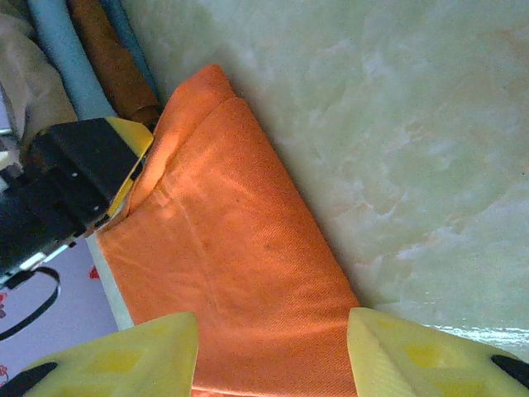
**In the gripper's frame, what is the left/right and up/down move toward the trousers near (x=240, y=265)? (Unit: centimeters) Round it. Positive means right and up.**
(-2, -8)

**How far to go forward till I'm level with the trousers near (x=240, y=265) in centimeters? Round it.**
13

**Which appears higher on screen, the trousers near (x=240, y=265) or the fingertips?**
the trousers near (x=240, y=265)

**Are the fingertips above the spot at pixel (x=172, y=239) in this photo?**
no

